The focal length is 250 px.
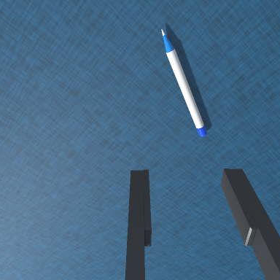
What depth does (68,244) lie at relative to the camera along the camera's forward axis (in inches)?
12.27

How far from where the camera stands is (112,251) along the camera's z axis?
316mm

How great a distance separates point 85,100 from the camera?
0.217 metres

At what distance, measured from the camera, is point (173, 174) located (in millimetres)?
254

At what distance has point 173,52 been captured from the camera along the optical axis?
0.189 m

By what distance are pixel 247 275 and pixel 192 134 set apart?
22.7 centimetres

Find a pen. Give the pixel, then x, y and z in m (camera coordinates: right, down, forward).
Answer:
(184, 86), at (0.035, -0.042, 0.201)

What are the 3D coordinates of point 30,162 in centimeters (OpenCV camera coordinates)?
(-10.9, 2.3, 25.2)

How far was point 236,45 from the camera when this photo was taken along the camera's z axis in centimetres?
19.2

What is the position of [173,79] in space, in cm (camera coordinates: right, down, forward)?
(2.7, -4.9, 20.6)

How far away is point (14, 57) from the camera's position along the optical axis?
0.661 ft

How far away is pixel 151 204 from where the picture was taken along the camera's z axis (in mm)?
274

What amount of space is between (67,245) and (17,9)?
0.848ft

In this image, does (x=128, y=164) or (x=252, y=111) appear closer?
(x=252, y=111)

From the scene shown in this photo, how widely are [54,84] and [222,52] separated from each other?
136mm

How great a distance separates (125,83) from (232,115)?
0.095m
